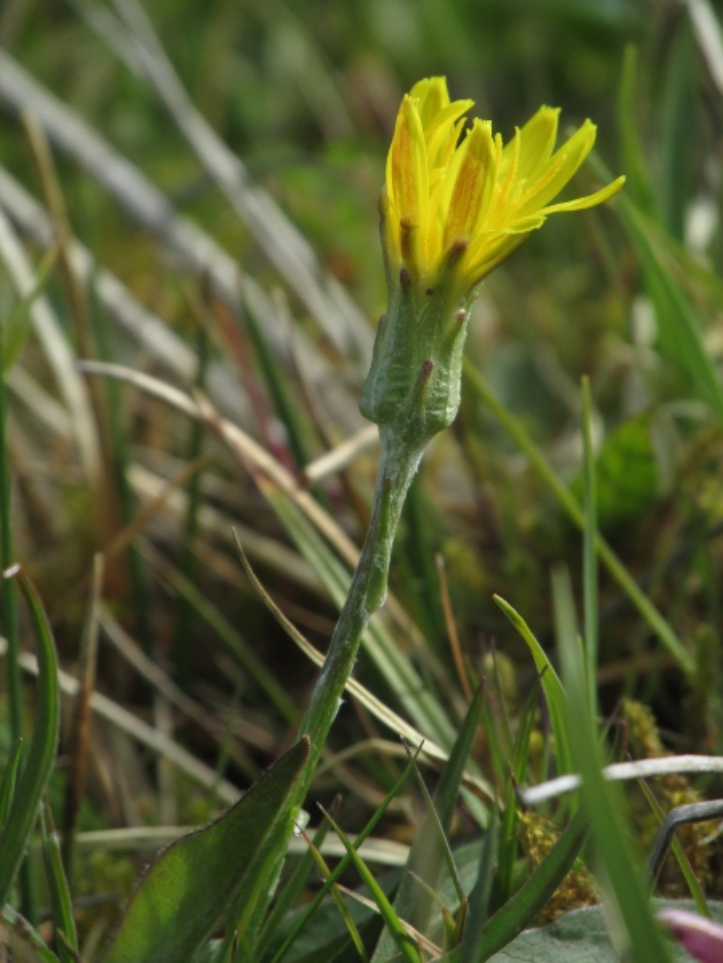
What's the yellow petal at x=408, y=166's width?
0.4 cm or so.
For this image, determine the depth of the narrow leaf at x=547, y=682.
About 19.1 cm.
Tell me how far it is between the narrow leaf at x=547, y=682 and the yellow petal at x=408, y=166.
Best guess: 5.9 cm.
